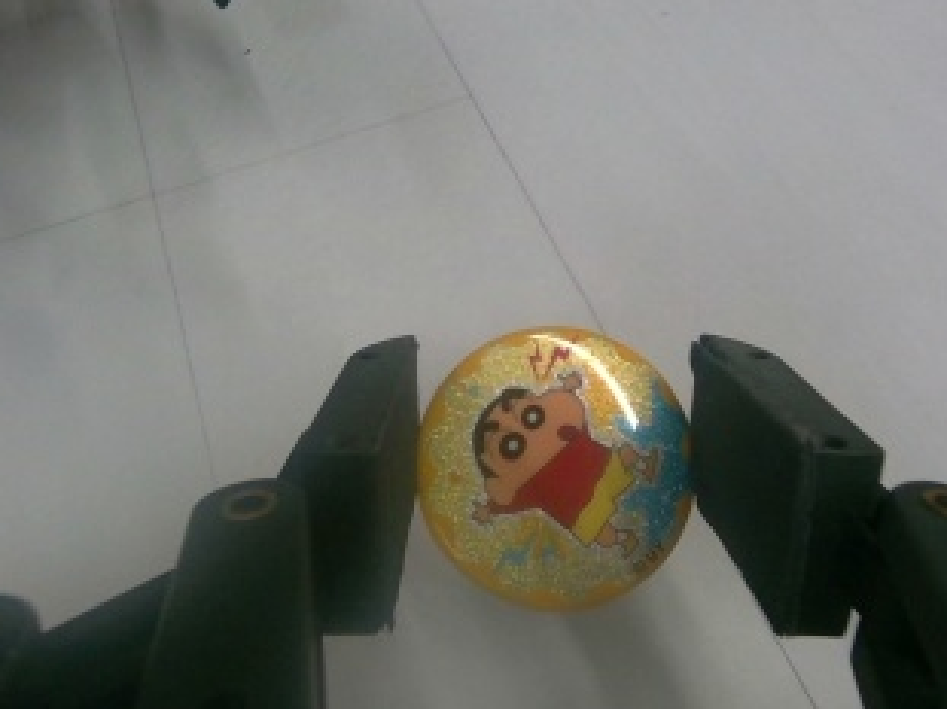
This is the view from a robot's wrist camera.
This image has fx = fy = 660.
The breadth of the round cartoon badge at [555, 491] is about 3 cm.
In camera coordinates, the round cartoon badge at [555, 491] has a depth of 8 cm.
